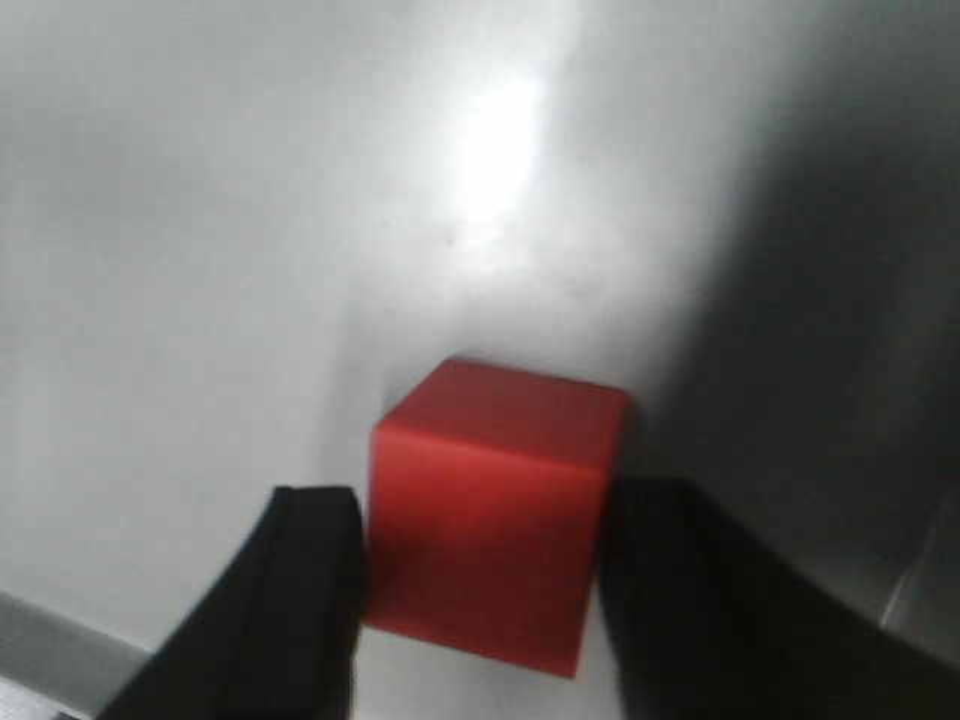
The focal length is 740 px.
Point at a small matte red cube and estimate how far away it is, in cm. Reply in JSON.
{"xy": [491, 461], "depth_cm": 10.7}
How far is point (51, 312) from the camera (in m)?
0.161
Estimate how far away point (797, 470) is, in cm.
12.6
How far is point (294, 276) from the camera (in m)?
0.142
